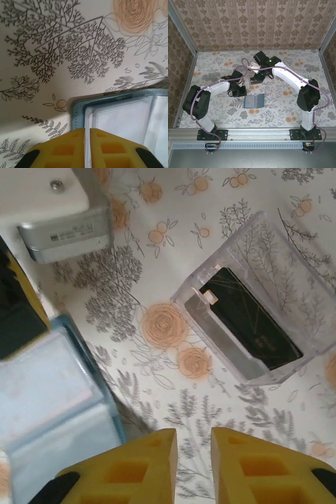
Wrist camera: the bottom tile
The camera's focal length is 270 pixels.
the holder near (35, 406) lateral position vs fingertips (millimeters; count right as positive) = -131
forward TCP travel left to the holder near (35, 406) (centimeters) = 11.3
